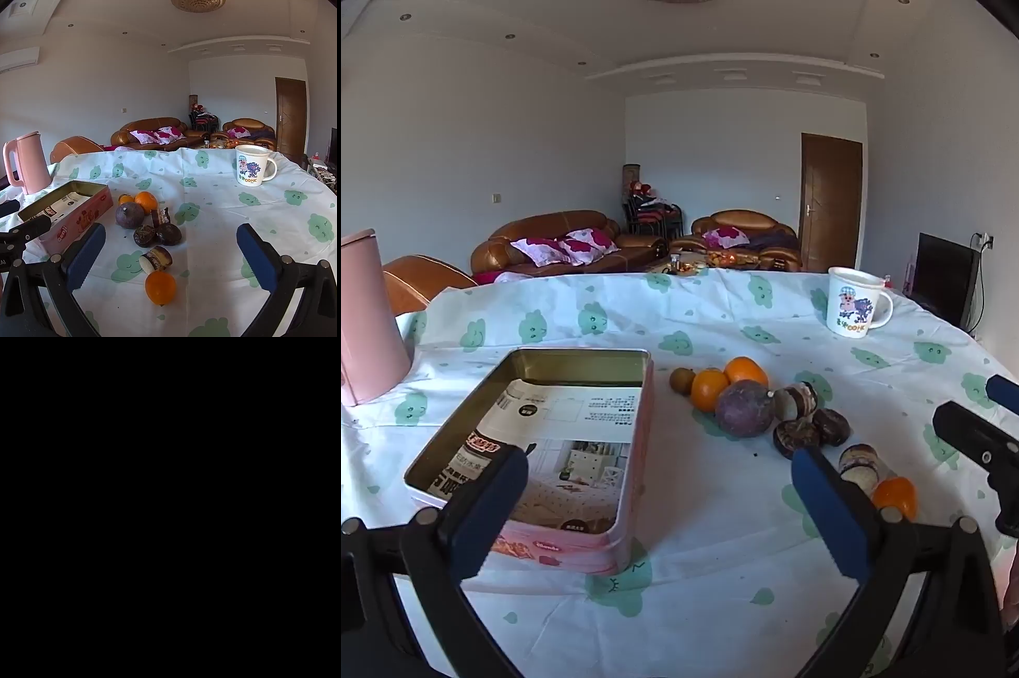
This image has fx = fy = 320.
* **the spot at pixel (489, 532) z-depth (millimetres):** 63
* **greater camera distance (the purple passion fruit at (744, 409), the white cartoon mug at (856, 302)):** white cartoon mug
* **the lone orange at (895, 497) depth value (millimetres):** 160
